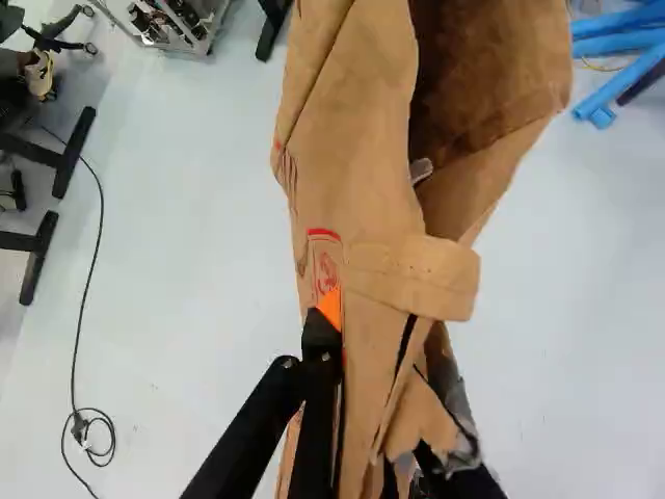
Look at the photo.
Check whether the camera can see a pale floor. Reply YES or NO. YES.
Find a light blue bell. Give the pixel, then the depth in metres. I can't spot any light blue bell.
